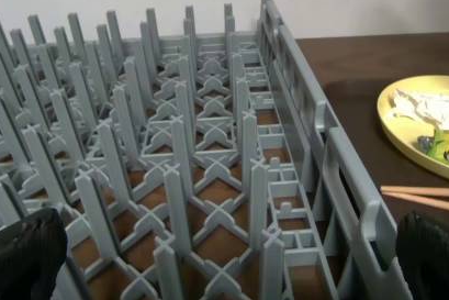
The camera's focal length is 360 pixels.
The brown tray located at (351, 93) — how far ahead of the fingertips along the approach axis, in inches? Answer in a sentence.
The axial distance from the jaws to the brown tray located at (351, 93) is 13.2 inches.
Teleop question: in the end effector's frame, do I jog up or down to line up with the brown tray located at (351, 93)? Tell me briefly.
You'd move down.
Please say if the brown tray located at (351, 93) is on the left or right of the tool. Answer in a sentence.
The lateral correction needed for the brown tray located at (351, 93) is to the right.
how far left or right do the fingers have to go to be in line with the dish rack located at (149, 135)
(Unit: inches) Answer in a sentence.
Laterally, the dish rack located at (149, 135) lies away from the gripper tips by 3.2 inches left.
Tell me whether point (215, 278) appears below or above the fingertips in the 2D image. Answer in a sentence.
Point (215, 278) appears below the fingertips in the 2D image.
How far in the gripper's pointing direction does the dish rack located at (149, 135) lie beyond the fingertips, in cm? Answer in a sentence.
Looking down the gripper's axis, the fingertips are behind the dish rack located at (149, 135) by 25.2 centimeters.
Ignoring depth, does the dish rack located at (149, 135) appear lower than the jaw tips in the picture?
No.
